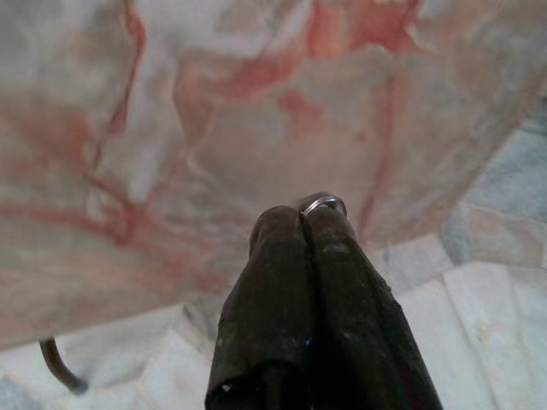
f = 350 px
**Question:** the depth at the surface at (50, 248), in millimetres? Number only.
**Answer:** 317

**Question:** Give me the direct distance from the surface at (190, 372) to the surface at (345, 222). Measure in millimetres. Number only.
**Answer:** 729

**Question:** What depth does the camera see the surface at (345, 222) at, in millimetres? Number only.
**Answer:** 87

